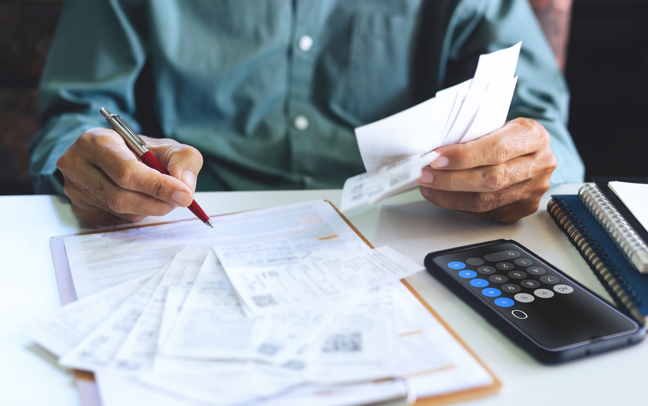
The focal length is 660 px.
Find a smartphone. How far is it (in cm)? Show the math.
Location: (532, 301)
Edge pixels: (431, 253), (637, 342)
Span in pixels = sqrt((637 - 431)^2 + (342 - 253)^2) = 224 px
Real span ≈ 14.5 cm
Depth = focal length * real span / span in pixels = 660 * 14.5 / 224 = 42.7 cm
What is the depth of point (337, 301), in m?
0.421
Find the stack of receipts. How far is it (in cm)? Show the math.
Location: (431, 130)
Edge pixels: (341, 200), (520, 46)
Span in pixels = sqrt((520 - 341)^2 + (200 - 46)^2) = 236 px
Real span ≈ 17.4 cm
Depth = focal length * real span / span in pixels = 660 * 17.4 / 236 = 48.7 cm
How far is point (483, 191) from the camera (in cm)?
53.1
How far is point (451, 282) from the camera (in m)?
0.452
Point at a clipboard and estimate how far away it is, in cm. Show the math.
Location: (91, 385)
Edge pixels: (59, 288), (499, 382)
Span in pixels = sqrt((499 - 59)^2 + (382 - 288)^2) = 450 px
Real span ≈ 25.0 cm
Depth = focal length * real span / span in pixels = 660 * 25.0 / 450 = 36.7 cm
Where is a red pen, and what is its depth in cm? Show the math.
Location: (146, 155)
Edge pixels: (102, 107), (213, 226)
Span in pixels = sqrt((213 - 102)^2 + (226 - 107)^2) = 163 px
Real span ≈ 13.3 cm
Depth = focal length * real span / span in pixels = 660 * 13.3 / 163 = 53.9 cm
